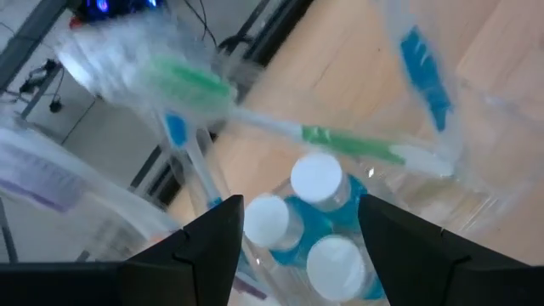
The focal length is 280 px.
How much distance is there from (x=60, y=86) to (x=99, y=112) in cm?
84.1

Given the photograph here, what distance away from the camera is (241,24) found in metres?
1.68

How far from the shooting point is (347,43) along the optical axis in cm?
24.8

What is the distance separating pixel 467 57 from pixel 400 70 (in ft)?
0.15

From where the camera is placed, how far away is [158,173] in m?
0.27

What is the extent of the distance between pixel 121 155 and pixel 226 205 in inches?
75.11

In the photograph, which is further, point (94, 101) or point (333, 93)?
point (94, 101)

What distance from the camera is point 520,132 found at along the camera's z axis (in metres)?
0.17

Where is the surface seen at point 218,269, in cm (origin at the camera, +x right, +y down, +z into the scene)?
(-1.5, 3.1, 7.6)

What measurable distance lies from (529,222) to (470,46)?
12.7 cm

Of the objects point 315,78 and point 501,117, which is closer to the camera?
point 501,117

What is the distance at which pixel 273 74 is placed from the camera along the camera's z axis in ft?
0.90

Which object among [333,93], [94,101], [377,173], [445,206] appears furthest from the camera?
[94,101]

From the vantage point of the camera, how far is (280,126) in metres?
0.11

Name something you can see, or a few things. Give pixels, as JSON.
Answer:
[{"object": "green toothbrush", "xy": [254, 119]}]

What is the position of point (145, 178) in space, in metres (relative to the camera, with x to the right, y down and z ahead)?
(-0.735, 0.133, 1.568)

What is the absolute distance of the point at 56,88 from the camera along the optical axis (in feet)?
7.95

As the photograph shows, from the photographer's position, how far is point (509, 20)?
7.66 inches
